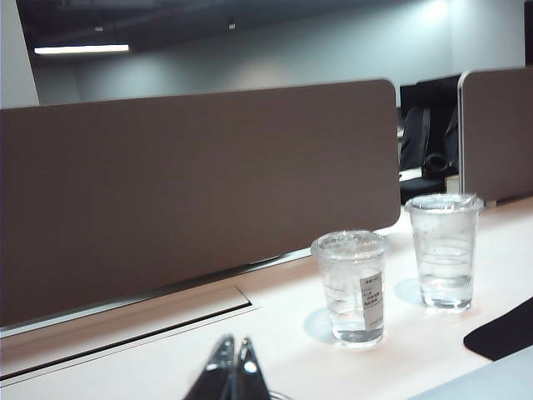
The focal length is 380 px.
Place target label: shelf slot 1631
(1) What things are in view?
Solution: Two clear cups, desk, divider panels, ceiling light, gripper tip, dark flat object
(2) would the item at pixel (353, 287) be more than 3.4 cm across
Yes or no?
Solution: yes
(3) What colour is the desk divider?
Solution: The desk divider is brown.
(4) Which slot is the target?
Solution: Slot 1631
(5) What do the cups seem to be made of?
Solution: Clear plastic
